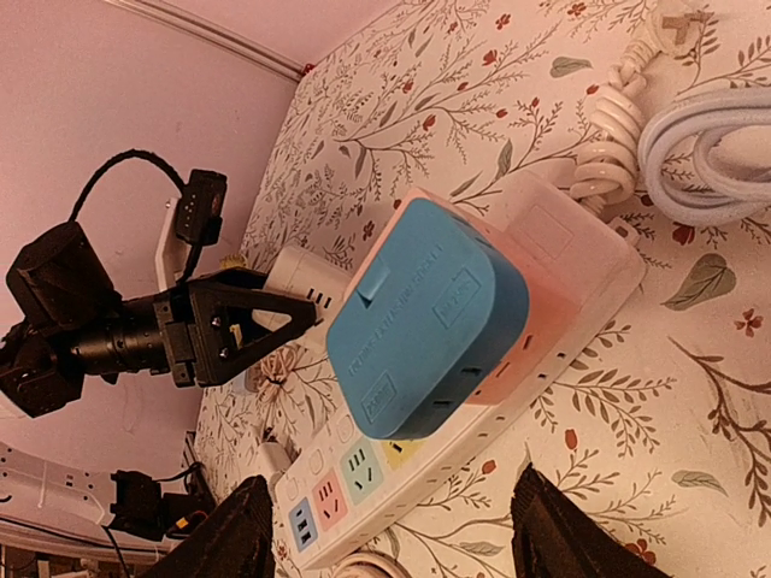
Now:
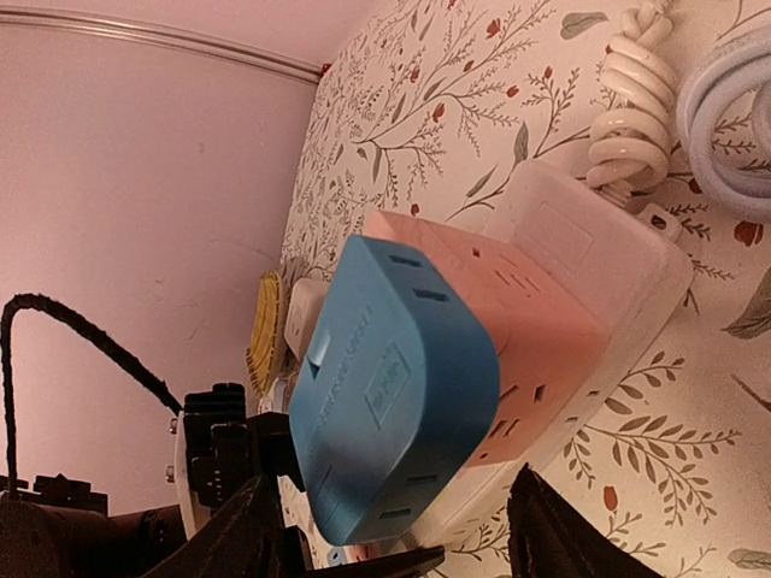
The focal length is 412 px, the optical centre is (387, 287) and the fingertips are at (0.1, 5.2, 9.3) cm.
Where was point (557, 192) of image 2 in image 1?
[547, 197]
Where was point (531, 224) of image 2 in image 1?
[523, 220]
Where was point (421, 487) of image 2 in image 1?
[466, 379]
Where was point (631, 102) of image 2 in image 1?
[612, 136]
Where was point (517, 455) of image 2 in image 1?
[498, 401]
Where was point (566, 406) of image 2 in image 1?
[541, 362]
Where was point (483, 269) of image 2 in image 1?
[497, 241]
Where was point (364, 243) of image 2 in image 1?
[430, 203]
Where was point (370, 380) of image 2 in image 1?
[438, 296]
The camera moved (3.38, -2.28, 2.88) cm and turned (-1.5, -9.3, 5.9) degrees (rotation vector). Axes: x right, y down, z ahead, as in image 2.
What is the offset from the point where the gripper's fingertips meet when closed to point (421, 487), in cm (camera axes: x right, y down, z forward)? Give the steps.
Match in image 1: (466, 379)
Lens distortion: too large to triangulate
Depth ≈ 7.5 cm
Right of the camera ≈ 0.7 cm
Down from the camera ≈ 4.0 cm
From the fingertips = (right, down, depth) − fingertips = (0.7, 4.0, 7.5) − (0.1, 5.2, 9.3) = (0.6, -1.2, -1.8) cm
Would closing now pinch that exact spot? no
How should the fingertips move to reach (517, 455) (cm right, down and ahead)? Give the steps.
Match in image 1: (498, 401)
Lens distortion: too large to triangulate
Depth ≈ 13.2 cm
Right of the camera ≈ 4.6 cm
Down from the camera ≈ 6.0 cm
From the fingertips = (right, down, depth) − fingertips = (4.6, 6.0, 13.2) − (0.1, 5.2, 9.3) = (4.5, 0.8, 3.9) cm
Would closing now pinch that exact spot? no
